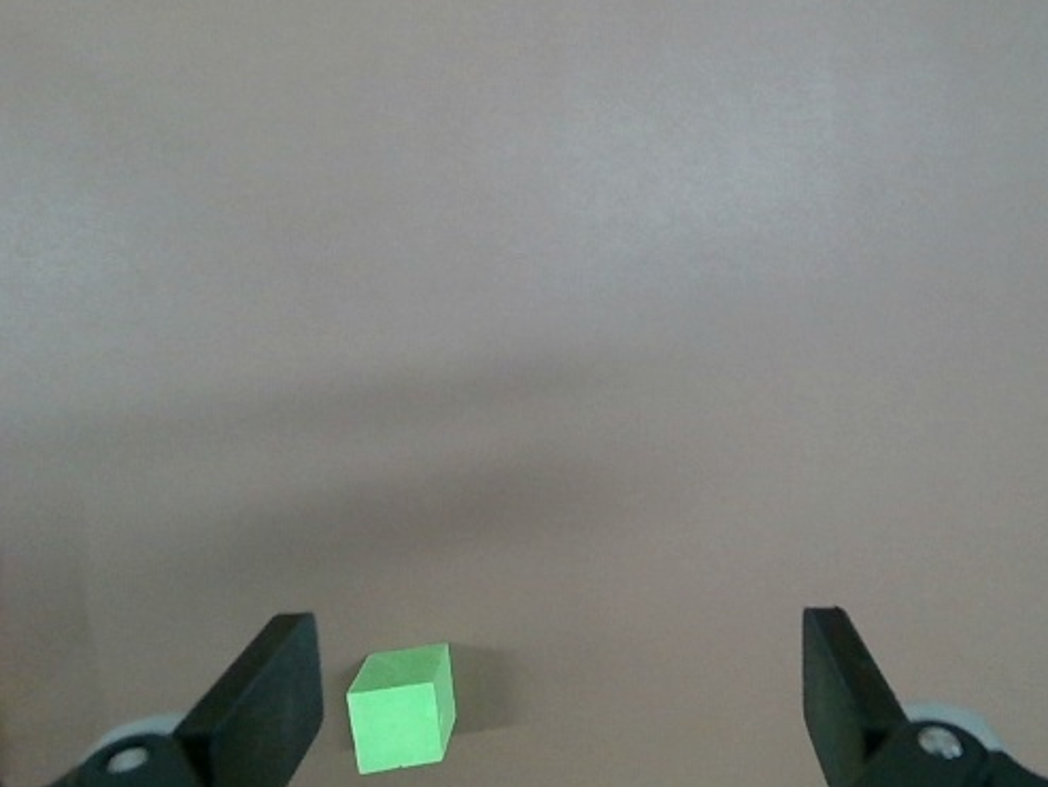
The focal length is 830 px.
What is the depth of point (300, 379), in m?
0.60
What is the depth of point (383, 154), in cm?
59.3
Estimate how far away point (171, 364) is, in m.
0.60
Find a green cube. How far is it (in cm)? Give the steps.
Position in the image: (402, 709)
Edges: (394, 652), (411, 765)
Size in pixels = sqrt((411 - 394)^2 + (765 - 652)^2) = 114 px
True size ≈ 7.8 cm
Depth = focal length * true size / size in pixels = 830 * 7.8 / 114 = 56.8 cm
